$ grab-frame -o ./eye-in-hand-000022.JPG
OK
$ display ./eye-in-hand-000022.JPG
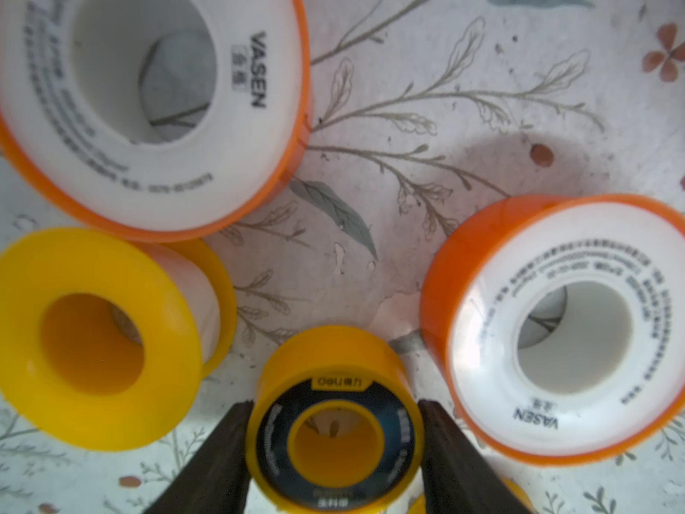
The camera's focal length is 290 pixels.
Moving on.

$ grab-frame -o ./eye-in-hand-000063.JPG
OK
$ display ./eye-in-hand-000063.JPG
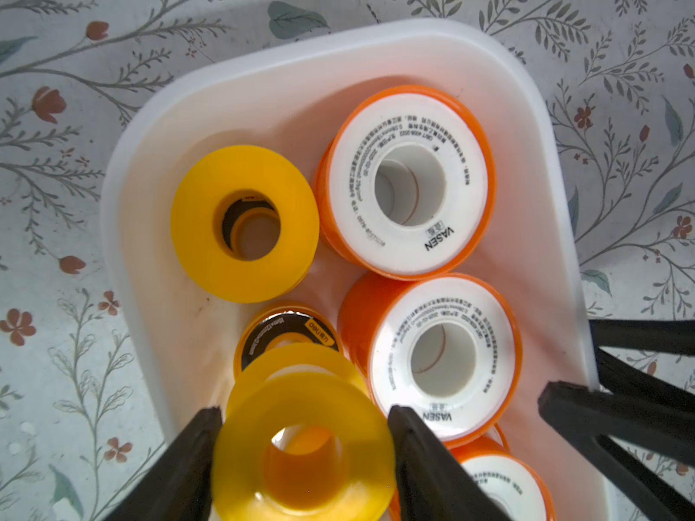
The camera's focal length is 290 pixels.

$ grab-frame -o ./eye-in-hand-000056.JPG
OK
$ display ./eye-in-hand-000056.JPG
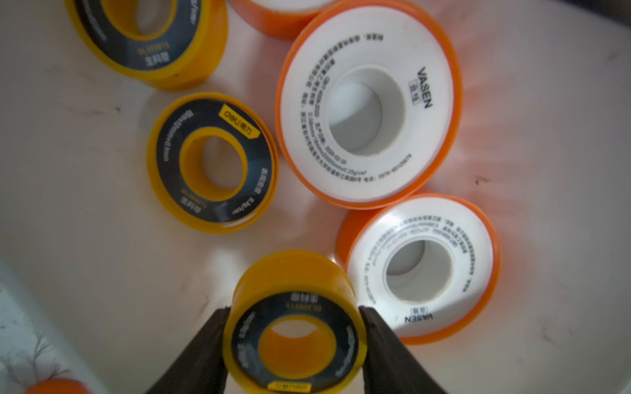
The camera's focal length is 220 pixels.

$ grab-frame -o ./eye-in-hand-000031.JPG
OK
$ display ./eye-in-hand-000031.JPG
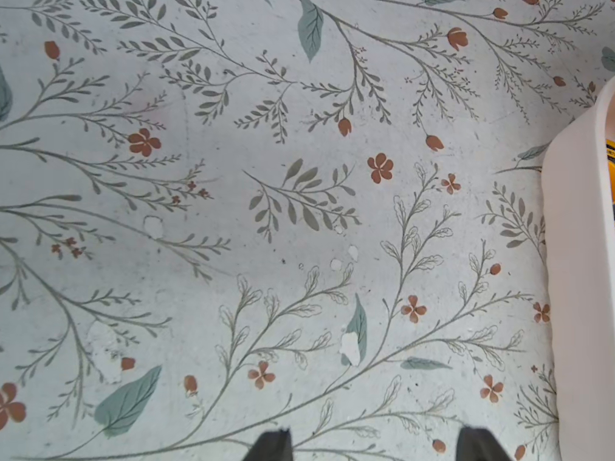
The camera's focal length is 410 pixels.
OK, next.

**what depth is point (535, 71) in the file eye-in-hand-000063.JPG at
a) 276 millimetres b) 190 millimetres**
b

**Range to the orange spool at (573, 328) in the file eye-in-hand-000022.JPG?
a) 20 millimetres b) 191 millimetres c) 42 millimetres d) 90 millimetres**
d

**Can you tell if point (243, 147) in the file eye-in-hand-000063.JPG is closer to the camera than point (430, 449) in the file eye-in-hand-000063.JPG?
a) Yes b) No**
b

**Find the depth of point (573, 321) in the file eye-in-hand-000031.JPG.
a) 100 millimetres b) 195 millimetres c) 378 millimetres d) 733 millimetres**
b

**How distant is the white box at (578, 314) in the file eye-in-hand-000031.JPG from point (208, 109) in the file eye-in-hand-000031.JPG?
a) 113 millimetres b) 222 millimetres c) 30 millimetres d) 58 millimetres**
b

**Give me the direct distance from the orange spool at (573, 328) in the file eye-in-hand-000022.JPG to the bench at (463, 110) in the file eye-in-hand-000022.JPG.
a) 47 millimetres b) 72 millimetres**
b

